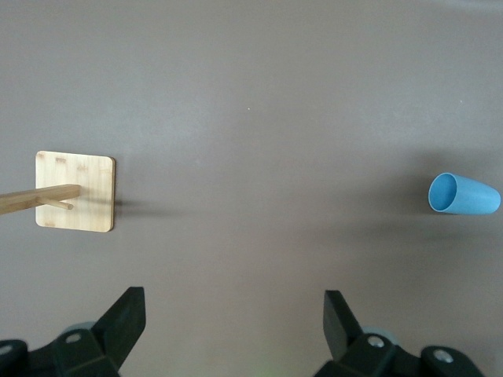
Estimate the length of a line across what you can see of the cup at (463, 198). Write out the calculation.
Real span ≈ 6.7 cm
Opposite edges: (462, 213), (466, 178)
Span in pixels = √((466 - 462)² + (213 - 178)²) = 35 px
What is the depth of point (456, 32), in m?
0.593
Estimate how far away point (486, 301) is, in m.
0.653
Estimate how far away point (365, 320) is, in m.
0.661
